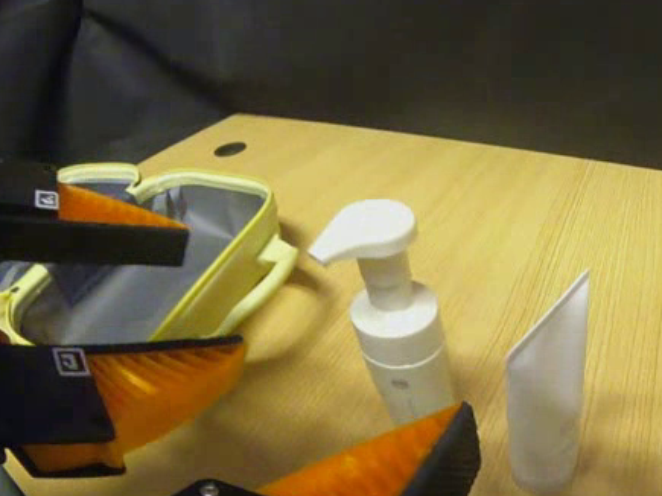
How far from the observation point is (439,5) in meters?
0.496

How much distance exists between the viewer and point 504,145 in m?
0.592

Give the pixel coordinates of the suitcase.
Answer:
(143, 286)

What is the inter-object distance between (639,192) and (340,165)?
0.380 m

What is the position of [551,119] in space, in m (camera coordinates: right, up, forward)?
(0.259, 0.178, 0.522)

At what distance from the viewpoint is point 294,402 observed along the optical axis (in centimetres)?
33.6

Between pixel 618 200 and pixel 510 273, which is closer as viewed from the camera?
pixel 510 273

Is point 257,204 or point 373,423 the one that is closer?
point 373,423

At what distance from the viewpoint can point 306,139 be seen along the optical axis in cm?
72.8

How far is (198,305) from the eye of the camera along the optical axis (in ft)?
1.223

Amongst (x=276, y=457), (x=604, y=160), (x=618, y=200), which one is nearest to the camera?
(x=276, y=457)

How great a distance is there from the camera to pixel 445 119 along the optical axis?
0.615m

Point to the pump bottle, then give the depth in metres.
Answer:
(394, 317), 0.222 metres

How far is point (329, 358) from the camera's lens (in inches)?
14.34

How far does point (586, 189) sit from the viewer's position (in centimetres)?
48.2

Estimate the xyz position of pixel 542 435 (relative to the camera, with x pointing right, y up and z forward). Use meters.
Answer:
(0.087, -0.102, 0.197)

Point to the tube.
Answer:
[547,385]

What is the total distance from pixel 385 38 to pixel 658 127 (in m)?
0.366

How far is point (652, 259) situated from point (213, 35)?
74.6 centimetres

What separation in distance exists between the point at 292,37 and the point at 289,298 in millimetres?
441
